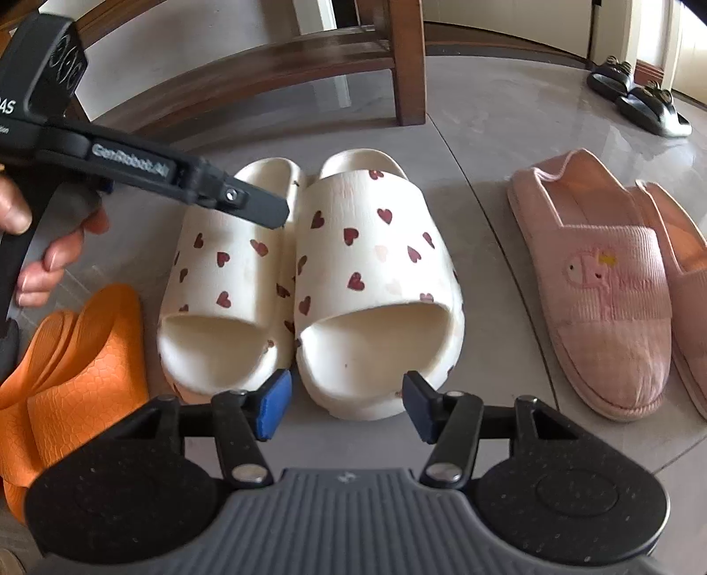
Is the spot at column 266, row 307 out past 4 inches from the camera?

yep

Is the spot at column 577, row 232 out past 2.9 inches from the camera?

yep

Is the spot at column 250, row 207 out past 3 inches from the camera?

yep

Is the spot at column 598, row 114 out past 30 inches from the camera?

nope

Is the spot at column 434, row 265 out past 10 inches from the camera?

nope

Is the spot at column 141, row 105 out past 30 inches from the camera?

nope

